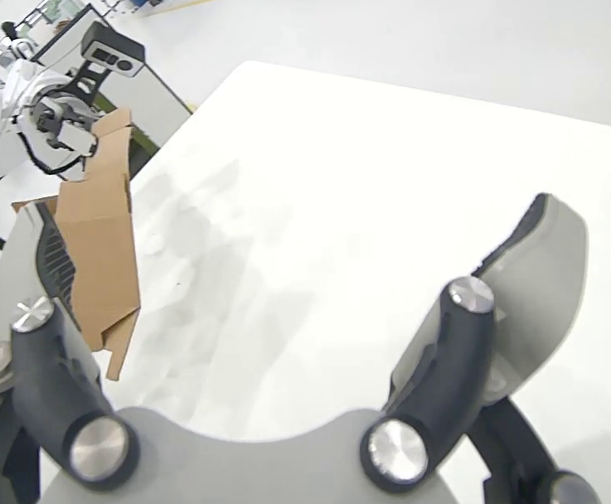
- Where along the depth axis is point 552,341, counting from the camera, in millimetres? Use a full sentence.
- The distance between the lens and point 552,341 is 80 millimetres.
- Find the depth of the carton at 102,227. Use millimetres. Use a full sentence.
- The carton at 102,227 sits 337 millimetres from the camera.
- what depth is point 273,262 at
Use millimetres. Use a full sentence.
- The camera is separated from point 273,262 by 411 millimetres.
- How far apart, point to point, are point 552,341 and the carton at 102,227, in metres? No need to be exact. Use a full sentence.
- The distance from point 552,341 to the carton at 102,227 is 0.34 metres.
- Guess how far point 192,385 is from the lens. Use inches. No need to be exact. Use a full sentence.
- Point 192,385 is at a depth of 15 inches.
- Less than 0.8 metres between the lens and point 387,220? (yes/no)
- Yes
